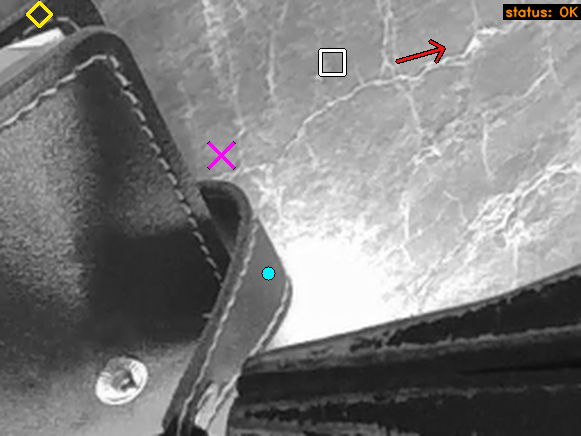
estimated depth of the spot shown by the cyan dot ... 15.0 centimeters.
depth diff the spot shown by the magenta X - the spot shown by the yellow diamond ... 3.1 centimeters.
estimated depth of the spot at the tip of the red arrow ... 19.0 centimeters.
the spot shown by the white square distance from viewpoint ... 17.5 centimeters.
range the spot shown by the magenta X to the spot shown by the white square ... 2.5 centimeters.
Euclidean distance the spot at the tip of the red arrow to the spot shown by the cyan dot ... 6.4 centimeters.
